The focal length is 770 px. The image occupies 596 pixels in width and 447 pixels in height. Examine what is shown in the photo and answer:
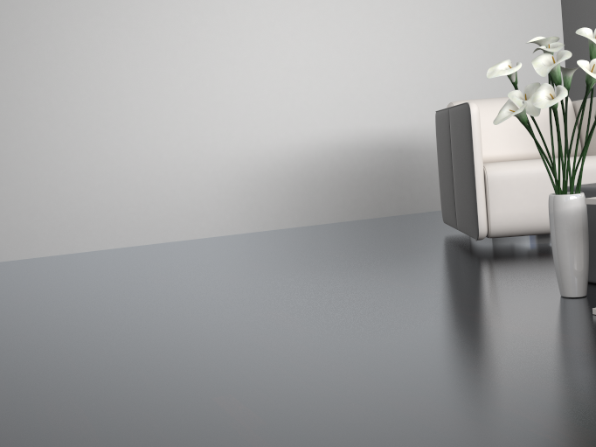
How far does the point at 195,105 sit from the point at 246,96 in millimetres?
337

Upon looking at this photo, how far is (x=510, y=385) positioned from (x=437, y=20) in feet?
14.0

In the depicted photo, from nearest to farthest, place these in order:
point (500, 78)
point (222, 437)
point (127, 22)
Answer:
point (222, 437) < point (127, 22) < point (500, 78)

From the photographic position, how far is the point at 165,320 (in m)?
2.45

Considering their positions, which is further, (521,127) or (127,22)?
(127,22)

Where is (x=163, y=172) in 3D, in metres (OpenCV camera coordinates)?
(-0.81, -0.31, 4.66)

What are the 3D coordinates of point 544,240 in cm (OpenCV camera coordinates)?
(112, 8, 348)

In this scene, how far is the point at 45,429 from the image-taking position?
60.3 inches

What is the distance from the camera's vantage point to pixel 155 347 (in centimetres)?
211

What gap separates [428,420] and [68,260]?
3126 mm

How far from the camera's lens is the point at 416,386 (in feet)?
5.28

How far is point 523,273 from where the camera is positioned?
2.78 meters

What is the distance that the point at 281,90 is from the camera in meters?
4.94

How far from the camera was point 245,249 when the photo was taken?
4067 mm

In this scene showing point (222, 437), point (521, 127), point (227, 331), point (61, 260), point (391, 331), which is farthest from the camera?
point (61, 260)

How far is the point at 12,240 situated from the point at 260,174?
151 centimetres

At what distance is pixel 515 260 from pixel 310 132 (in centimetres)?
223

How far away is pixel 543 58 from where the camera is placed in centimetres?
217

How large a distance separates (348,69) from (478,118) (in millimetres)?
1961

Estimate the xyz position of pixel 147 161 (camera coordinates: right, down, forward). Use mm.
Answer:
(-899, -373, 4614)

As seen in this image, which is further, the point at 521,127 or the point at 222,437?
the point at 521,127

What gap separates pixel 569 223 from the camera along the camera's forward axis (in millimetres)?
2271

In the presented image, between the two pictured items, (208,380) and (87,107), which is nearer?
(208,380)
